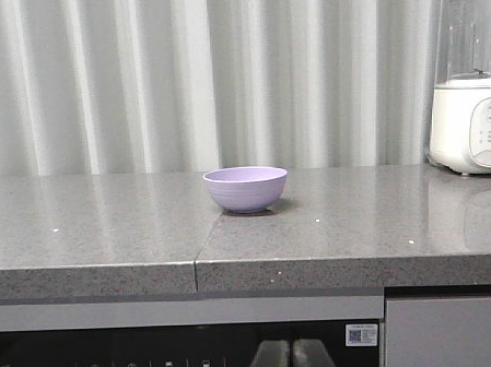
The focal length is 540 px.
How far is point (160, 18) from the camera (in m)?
1.180
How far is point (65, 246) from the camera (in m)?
0.717
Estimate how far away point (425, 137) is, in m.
1.220
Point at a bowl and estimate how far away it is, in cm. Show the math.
Location: (245, 190)
Endpoints: (208, 189), (282, 189)
Size in the image = 282 - 208 = 74 px
Physical size ≈ 11.3 cm
Distance from the camera = focal length * physical size / size in the image = 540 * 11.3 / 74 = 82.5 cm
